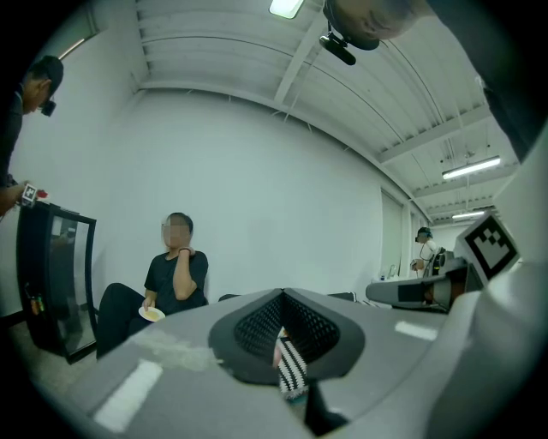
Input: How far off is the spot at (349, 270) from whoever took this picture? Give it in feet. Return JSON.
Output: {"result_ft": 4.7}
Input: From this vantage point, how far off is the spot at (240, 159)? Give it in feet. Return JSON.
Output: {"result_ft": 3.8}
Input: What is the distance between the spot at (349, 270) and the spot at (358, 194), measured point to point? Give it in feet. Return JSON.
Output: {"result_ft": 3.5}
